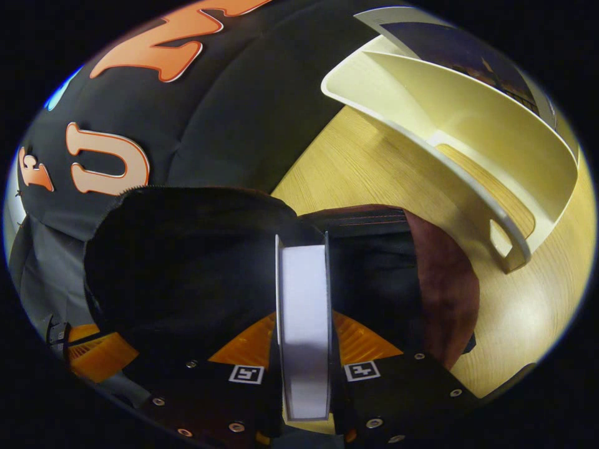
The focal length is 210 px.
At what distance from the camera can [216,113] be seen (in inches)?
13.34

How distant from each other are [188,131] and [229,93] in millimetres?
129

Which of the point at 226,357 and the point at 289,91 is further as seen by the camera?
the point at 289,91

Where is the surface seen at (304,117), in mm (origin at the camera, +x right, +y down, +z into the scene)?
(13, -293, 426)

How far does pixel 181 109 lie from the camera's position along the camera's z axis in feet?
0.972

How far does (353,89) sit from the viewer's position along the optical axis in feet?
0.524

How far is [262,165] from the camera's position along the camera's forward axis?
514 mm

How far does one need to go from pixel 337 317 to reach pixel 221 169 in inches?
18.94

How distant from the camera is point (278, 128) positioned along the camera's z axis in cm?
43.0

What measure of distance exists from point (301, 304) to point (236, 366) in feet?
0.199

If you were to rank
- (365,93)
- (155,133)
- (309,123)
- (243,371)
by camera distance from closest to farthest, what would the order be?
(243,371)
(365,93)
(155,133)
(309,123)

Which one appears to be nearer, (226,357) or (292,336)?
(226,357)

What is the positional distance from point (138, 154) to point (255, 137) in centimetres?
29.4

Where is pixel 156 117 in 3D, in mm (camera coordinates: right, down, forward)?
(-296, -258, 283)

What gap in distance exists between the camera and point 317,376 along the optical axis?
8.9cm

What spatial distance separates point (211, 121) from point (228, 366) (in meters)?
0.461

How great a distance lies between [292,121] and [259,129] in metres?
0.082

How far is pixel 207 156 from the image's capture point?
16.84 inches

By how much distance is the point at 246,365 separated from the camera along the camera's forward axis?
0.067 m

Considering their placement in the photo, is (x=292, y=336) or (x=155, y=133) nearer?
(x=292, y=336)

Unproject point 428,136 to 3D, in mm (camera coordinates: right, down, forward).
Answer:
(186, -145, 221)

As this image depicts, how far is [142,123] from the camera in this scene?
27.7 cm

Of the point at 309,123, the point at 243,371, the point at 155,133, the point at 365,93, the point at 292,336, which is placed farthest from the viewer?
the point at 309,123
